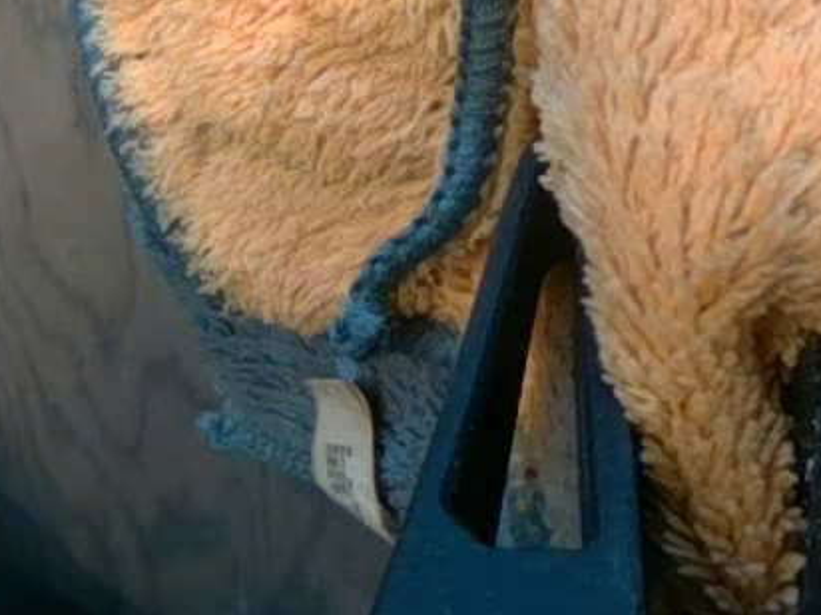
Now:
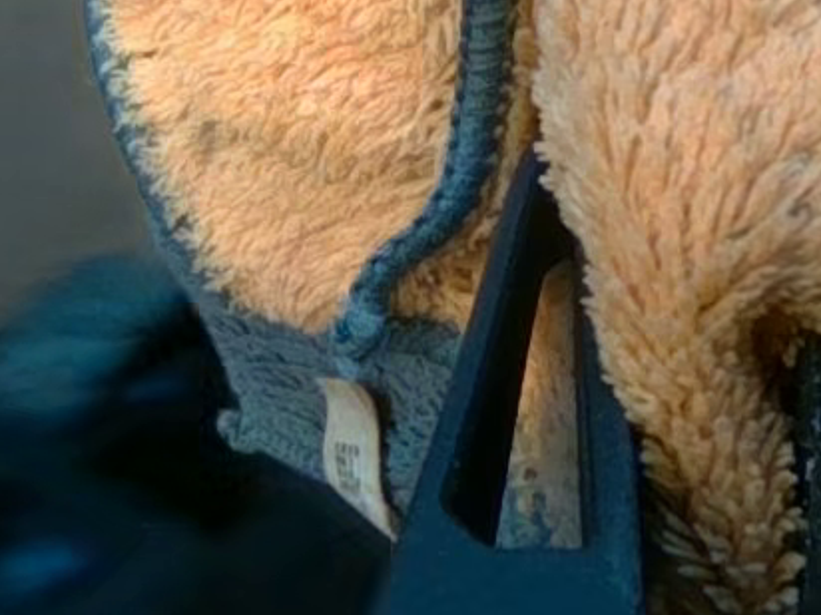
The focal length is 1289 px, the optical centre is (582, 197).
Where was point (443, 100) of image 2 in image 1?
moved
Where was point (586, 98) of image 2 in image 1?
moved
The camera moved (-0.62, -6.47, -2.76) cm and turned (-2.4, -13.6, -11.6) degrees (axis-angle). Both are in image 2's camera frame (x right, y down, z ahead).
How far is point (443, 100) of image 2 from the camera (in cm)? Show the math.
Match in image 1: it moved, so can't triangulate
Depth ≈ 11.4 cm
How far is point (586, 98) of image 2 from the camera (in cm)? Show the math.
Match in image 1: it moved, so can't triangulate
Depth ≈ 9.5 cm
